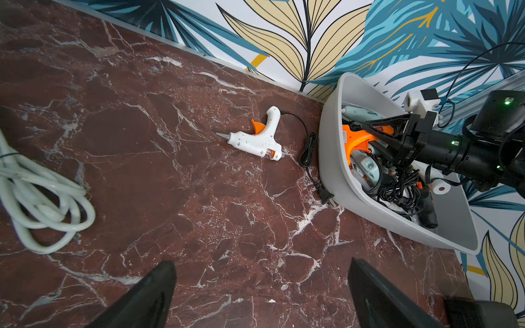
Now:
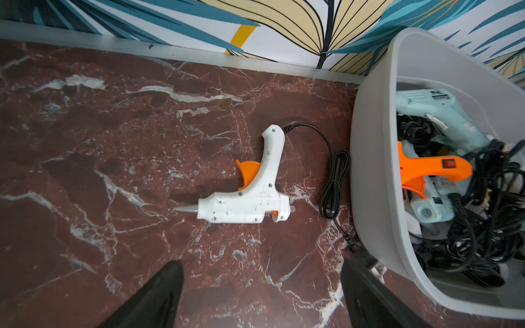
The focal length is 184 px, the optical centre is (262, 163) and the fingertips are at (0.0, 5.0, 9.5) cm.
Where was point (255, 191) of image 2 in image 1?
[262, 136]
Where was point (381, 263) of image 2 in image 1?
[336, 196]
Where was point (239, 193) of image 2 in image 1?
[253, 135]
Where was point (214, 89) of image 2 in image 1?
[240, 84]
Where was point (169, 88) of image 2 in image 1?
[215, 76]
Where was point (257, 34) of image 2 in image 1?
[267, 61]
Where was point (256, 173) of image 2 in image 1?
[262, 129]
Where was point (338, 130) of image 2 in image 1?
[311, 125]
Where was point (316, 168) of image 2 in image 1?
[297, 141]
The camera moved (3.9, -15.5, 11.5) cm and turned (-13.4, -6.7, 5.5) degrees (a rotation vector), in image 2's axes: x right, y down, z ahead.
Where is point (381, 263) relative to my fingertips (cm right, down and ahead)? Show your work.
In image 1: (336, 196)
Lens distortion: small
With the camera's turn undone = (336, 196) rotated by (13.4, 6.7, -5.5) degrees = (362, 145)
Shift in y = 145 - 263 = -118 px
Pixels from centre = 145 - 163 = -18 px
Depth = (focal length * move down - pixels from centre * move ahead) / shift = (184 * (-15.5) - (-18) * 11.5) / (-118) = (-2852 - (-207)) / (-118) = -2645 / (-118) = 22.4 cm
Right of the camera ≈ 14.5 cm
Down from the camera ≈ 11.4 cm
Offset = (right, down, depth) - fingertips = (14.5, 11.4, 22.4) - (0.0, 5.0, 9.5) = (14.5, 6.4, 12.9) cm
Between the fingers? no
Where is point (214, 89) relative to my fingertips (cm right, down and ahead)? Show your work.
In image 1: (240, 84)
Lens distortion: small, but non-square pixels can throw off triangulation
Estimated depth ≈ 23.8 cm
Right of the camera ≈ -6.2 cm
Down from the camera ≈ -8.9 cm
Offset = (right, down, depth) - fingertips = (-6.2, -8.9, 23.8) - (0.0, 5.0, 9.5) = (-6.2, -13.9, 14.3) cm
Between the fingers? no
